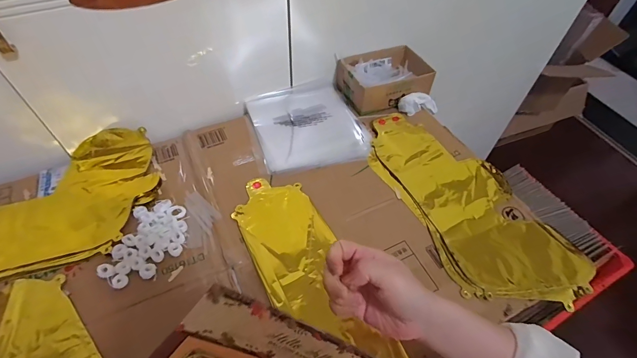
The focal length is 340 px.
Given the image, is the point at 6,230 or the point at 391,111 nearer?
the point at 6,230

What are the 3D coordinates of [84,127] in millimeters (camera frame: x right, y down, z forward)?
(-426, -94, 614)

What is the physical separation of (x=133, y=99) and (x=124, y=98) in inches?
0.54

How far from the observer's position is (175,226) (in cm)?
55.0

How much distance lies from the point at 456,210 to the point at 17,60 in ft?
2.404

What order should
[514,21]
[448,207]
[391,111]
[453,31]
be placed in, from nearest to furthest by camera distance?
[448,207]
[391,111]
[514,21]
[453,31]

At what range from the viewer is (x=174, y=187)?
0.606 meters

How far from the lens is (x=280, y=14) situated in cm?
67.8

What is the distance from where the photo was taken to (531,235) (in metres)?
0.586

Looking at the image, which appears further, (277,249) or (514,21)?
(514,21)

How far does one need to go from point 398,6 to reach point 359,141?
0.928 meters

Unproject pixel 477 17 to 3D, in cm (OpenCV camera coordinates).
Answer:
(57.0, -58.0, 121.1)

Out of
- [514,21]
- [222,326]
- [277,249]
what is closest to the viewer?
[222,326]

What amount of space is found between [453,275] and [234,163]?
1.412ft

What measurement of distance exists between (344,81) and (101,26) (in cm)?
46.8

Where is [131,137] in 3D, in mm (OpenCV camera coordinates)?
(-355, -79, 641)

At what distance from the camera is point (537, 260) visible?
56.2cm

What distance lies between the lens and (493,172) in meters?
0.664

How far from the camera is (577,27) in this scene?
54.70 inches

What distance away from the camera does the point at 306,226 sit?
0.556 m

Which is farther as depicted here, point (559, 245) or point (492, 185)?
point (492, 185)

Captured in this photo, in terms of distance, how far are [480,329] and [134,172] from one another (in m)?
0.592

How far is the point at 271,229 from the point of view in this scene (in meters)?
0.549
